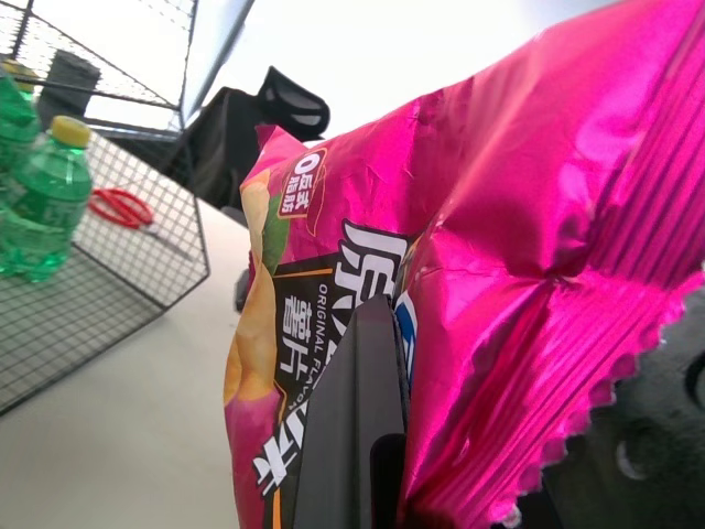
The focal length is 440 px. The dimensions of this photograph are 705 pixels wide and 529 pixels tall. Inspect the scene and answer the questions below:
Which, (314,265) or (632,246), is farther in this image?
(314,265)

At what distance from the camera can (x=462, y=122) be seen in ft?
0.287

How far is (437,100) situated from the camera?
0.096m

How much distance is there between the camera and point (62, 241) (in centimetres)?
40.7

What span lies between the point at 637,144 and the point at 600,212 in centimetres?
1.1

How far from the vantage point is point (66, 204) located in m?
0.383

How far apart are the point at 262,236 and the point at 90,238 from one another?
0.473 m

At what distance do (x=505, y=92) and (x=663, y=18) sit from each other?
0.023m

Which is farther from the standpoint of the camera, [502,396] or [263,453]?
[263,453]

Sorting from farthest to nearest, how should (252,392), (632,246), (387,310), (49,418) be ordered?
(49,418) → (252,392) → (387,310) → (632,246)

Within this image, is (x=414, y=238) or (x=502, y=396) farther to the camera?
(x=414, y=238)

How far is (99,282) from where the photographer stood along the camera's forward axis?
471mm

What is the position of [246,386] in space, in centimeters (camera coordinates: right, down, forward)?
(-3.6, 4.0, 15.0)

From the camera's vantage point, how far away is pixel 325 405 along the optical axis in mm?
70

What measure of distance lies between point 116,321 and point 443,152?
1.434 ft

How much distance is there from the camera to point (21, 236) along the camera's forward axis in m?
0.383

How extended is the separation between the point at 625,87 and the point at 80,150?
43.3 cm

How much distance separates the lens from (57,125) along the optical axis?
362 millimetres

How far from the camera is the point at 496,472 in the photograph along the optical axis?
2.33 inches

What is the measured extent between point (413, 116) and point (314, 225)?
0.042 meters

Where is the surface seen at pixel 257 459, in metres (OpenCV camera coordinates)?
(-0.028, 0.056, 0.129)

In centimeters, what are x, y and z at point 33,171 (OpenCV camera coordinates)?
(-26.9, -8.5, 36.4)

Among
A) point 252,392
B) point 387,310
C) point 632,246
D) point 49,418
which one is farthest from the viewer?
point 49,418
